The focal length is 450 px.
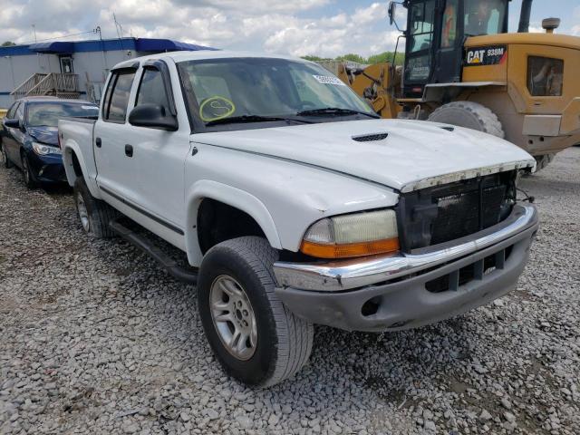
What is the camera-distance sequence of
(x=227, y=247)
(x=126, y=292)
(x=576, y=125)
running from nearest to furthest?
(x=227, y=247)
(x=126, y=292)
(x=576, y=125)

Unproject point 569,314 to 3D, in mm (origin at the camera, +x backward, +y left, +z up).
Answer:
(-3326, -2087, -721)

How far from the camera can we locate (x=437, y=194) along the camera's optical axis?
221cm

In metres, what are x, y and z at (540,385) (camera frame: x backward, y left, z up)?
(-2.57, -1.45, -0.97)

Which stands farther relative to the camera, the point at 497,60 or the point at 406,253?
the point at 497,60

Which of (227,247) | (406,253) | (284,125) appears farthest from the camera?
(284,125)

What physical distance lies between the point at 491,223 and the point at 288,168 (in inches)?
48.6

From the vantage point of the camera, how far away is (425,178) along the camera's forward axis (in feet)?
6.78

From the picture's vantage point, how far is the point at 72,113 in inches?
343

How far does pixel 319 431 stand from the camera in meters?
2.25

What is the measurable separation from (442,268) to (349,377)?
97 cm

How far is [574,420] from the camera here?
7.57 feet

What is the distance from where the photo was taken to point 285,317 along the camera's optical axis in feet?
7.16

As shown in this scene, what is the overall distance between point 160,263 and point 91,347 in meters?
0.75

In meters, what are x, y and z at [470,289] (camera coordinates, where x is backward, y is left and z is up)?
(-2.29, -0.93, -0.37)

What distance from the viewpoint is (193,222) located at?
2.90 metres

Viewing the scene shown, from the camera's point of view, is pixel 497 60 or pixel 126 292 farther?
pixel 497 60

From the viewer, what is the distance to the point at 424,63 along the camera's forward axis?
26.5 feet

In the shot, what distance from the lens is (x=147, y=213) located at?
3.57 meters

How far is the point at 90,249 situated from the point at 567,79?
6890mm

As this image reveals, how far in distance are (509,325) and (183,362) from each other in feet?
7.49

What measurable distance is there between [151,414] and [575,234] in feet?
16.2

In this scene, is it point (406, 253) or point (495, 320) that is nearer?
point (406, 253)
